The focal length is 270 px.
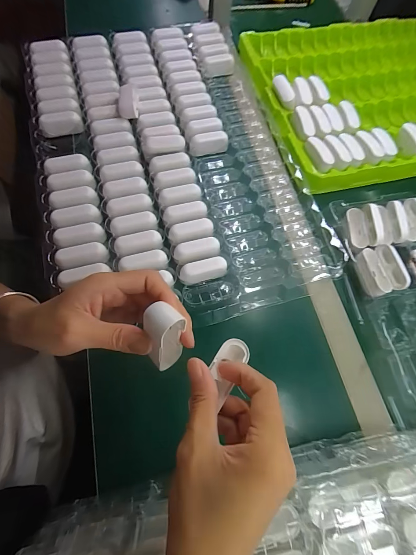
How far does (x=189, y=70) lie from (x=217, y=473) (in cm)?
59.2

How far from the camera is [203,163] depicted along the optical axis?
0.445 meters

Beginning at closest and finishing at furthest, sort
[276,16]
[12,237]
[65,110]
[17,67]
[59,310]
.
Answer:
[59,310], [65,110], [276,16], [12,237], [17,67]

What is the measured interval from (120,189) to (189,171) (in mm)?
105

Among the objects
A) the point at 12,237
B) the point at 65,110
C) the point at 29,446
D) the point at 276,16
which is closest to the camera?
the point at 29,446

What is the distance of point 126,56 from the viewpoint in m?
0.491

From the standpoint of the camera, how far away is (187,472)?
0.156 m

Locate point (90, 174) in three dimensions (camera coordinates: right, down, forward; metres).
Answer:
(-0.173, -0.150, 0.398)

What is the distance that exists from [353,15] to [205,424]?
34.79 inches

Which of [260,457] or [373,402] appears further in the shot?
[373,402]

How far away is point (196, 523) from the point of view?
13.9 centimetres

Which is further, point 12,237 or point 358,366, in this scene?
point 12,237

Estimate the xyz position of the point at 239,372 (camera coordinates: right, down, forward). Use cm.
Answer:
(2.3, 6.9, 19.6)

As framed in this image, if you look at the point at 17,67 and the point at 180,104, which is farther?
the point at 17,67

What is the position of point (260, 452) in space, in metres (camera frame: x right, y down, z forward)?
(0.030, 0.098, 0.152)

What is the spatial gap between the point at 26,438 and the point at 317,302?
1.320 feet

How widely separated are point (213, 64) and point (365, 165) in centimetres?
33.9

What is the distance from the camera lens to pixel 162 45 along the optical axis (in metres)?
0.516

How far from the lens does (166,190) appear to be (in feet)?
1.287

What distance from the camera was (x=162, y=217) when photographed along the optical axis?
0.380 metres

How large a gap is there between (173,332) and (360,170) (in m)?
0.418

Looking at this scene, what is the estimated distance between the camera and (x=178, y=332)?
0.220m

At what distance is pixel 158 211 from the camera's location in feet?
1.251
